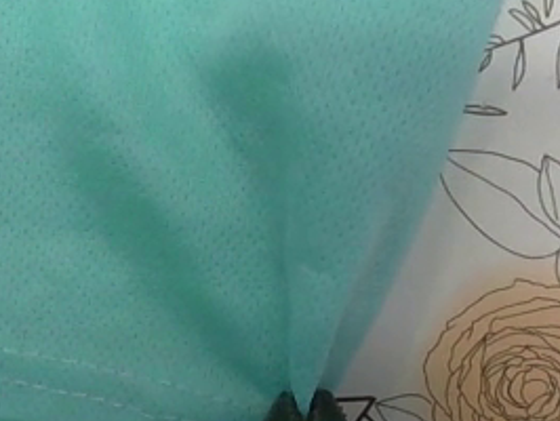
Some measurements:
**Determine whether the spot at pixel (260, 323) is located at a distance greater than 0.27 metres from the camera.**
no

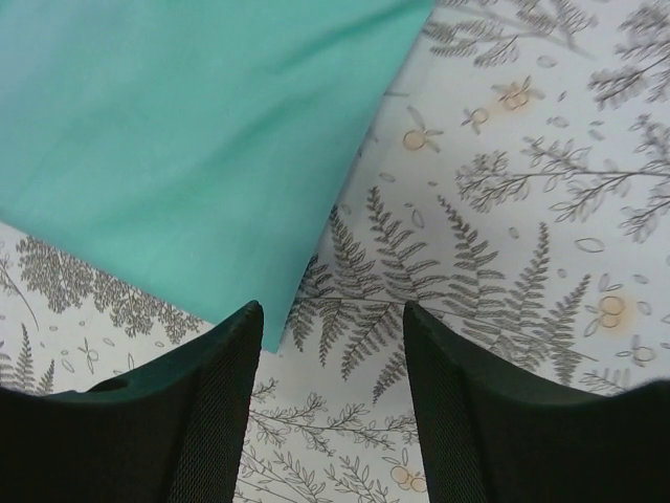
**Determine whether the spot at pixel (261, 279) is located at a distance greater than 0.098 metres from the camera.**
yes

